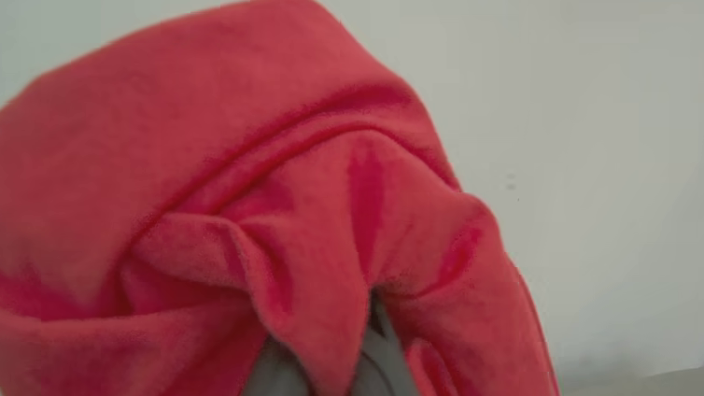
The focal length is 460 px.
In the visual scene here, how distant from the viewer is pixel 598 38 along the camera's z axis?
0.430 meters

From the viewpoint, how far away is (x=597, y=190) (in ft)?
1.655

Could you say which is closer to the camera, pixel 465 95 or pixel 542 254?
pixel 465 95

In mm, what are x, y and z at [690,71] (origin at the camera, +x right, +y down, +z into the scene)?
(358, -134, 492)

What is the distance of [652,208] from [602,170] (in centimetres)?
11.6

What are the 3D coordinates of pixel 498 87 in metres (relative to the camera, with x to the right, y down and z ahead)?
(0.126, -0.096, 0.407)

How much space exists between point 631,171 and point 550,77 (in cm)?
17.8

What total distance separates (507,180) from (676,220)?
0.299 m

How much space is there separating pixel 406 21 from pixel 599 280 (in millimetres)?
413

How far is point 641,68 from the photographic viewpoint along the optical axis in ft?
1.522

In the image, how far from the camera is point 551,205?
0.485m

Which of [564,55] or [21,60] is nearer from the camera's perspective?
[21,60]

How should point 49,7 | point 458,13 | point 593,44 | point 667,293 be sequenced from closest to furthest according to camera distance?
point 49,7 → point 458,13 → point 593,44 → point 667,293

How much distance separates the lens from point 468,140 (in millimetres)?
415

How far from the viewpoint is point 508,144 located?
434 millimetres

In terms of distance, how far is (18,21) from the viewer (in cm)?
26.2

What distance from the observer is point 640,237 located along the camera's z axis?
56.6 cm
